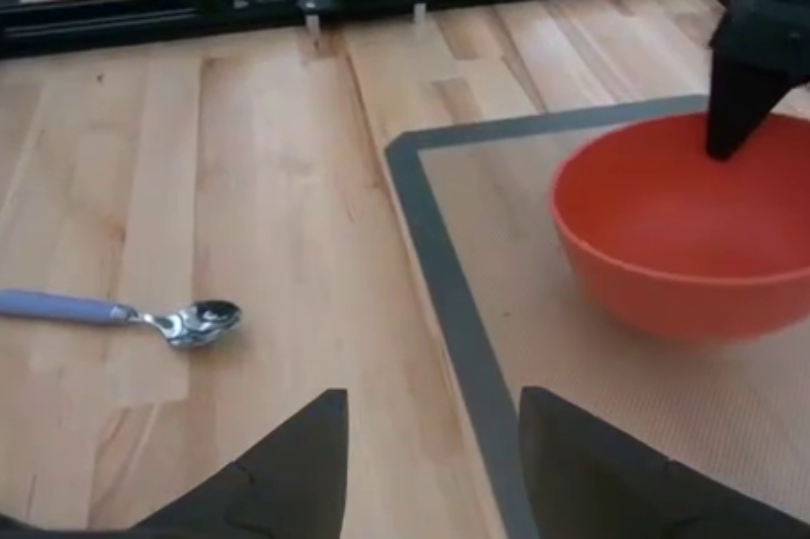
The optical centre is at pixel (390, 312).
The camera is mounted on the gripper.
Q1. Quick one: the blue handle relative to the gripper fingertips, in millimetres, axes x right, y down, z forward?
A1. (-230, -26, 239)

